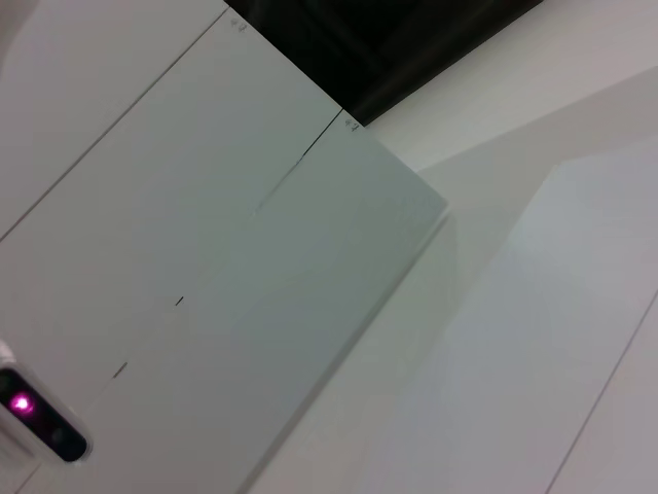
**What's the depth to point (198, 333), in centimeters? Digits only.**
105.0

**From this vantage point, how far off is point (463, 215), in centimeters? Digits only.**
111.0

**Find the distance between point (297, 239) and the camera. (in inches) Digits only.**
44.2

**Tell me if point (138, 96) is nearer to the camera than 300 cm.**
Yes

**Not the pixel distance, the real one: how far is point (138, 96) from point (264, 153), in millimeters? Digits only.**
230

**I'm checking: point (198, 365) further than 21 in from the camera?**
Yes

